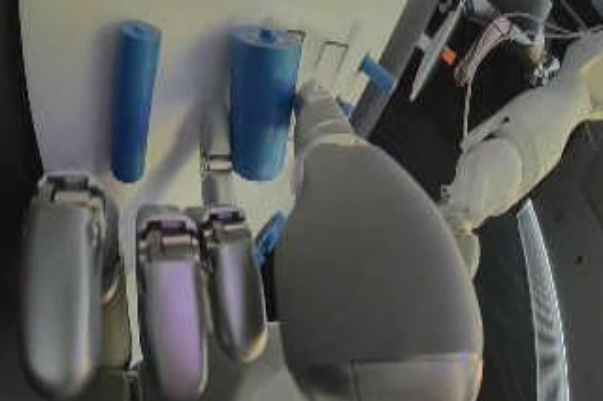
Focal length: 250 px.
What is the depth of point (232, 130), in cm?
13.2
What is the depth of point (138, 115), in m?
0.08
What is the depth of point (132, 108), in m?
0.08
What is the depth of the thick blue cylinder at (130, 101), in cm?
7.6
